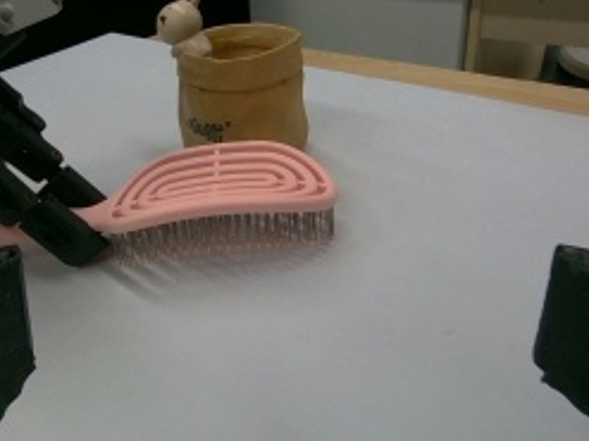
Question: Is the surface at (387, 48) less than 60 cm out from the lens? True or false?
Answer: False

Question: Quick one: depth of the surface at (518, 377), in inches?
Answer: 7.5

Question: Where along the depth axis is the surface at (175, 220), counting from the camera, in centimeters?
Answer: 23.7

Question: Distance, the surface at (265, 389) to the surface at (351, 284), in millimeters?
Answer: 67

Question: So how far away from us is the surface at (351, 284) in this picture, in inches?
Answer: 9.3

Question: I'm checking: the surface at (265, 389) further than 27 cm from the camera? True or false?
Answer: False

